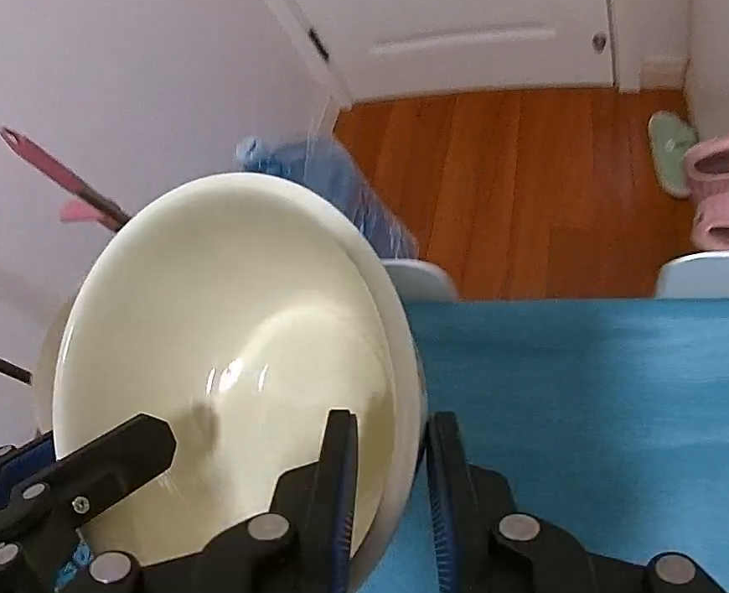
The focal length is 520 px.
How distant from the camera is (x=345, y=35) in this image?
4.254 ft

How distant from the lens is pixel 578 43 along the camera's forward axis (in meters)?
1.122

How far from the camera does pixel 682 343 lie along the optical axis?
0.662 feet

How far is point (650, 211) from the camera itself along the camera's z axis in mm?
1012

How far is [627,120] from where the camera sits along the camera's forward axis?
1132mm

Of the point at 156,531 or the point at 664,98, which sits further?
the point at 664,98

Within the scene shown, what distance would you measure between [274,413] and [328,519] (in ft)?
0.242

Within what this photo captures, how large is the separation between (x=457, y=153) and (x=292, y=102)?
0.482 m

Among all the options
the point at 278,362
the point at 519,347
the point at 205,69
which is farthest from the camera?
the point at 205,69

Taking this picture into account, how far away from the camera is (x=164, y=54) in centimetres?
95.1

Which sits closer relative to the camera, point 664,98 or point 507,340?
point 507,340

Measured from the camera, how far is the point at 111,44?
82.5 cm

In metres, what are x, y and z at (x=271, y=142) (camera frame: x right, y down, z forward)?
(-0.245, -0.404, 1.303)

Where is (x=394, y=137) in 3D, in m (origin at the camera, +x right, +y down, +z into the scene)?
(0.081, -0.444, 1.394)

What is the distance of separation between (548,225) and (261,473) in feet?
3.523

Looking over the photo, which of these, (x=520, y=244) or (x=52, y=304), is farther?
(x=520, y=244)

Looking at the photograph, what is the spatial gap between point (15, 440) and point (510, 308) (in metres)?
0.835

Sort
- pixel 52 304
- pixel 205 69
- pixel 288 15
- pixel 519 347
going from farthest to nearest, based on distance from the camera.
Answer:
pixel 288 15, pixel 205 69, pixel 52 304, pixel 519 347

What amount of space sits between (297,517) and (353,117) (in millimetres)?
1525

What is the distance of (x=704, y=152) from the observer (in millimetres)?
524

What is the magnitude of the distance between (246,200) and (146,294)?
4.7 cm

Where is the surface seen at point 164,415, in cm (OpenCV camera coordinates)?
(-6.2, 3.7, 14.8)

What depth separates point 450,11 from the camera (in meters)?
1.144
